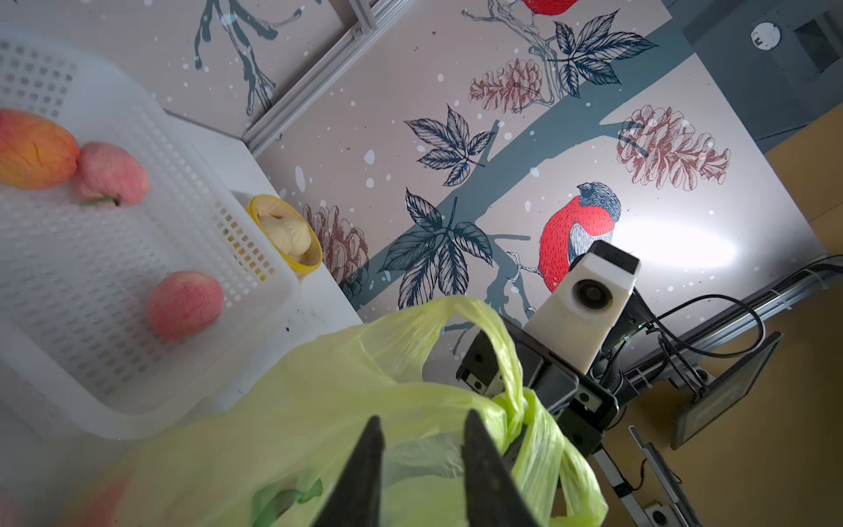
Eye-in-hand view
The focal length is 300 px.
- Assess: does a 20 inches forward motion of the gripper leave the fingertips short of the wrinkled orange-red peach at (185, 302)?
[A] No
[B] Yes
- [A] No
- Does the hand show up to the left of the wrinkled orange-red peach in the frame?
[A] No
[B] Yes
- [A] No
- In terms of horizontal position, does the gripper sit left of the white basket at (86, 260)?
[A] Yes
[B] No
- [B] No
